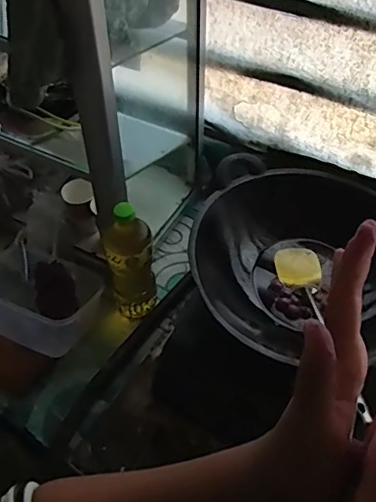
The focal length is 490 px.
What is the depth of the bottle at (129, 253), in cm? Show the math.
Opposite edges: (118, 203), (144, 316)
True span ≈ 18.5 cm
Span in pixels = √((144 − 118)² + (316 − 203)²) = 116 px
Distance = focal length × true span / span in pixels = 490 × 18.5 / 116 = 78.1 cm
